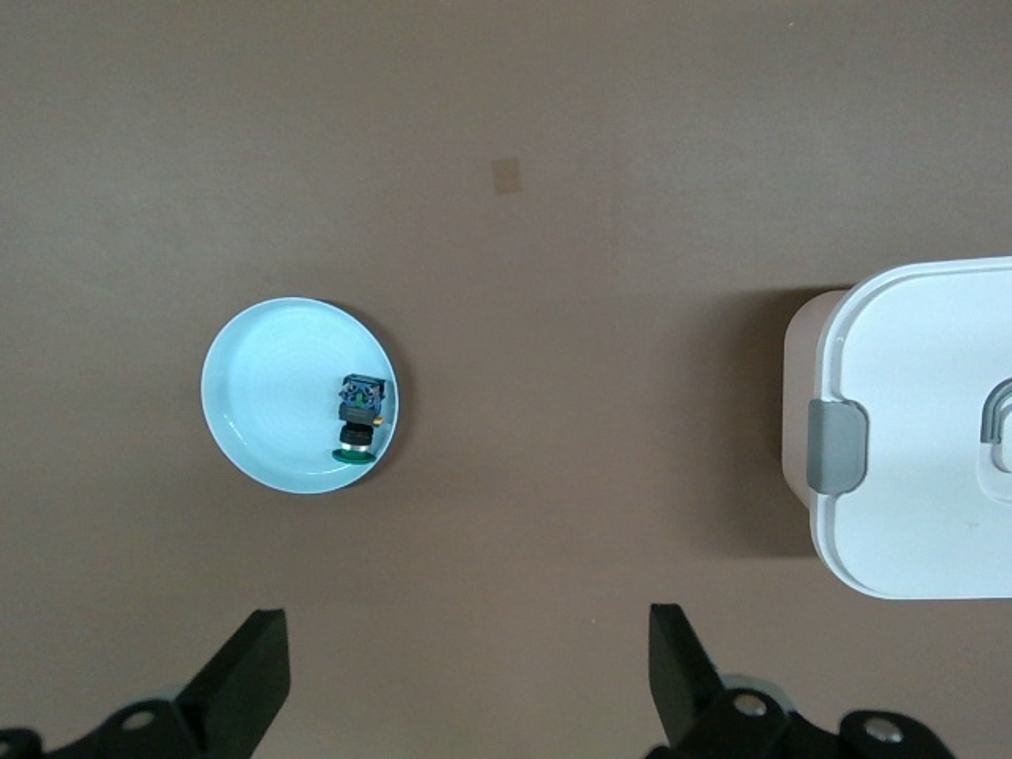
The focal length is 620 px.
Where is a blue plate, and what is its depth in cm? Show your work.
Pixel: (279, 359)
Opposite edges: (299, 298), (299, 492)
Span in pixels = 492 - 298 = 194 px
True span ≈ 18.4 cm
Distance from the camera = focal length · true span / span in pixels = 620 · 18.4 / 194 = 58.8 cm
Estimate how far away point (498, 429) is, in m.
0.58
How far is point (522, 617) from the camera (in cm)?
61.3
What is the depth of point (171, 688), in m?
0.65
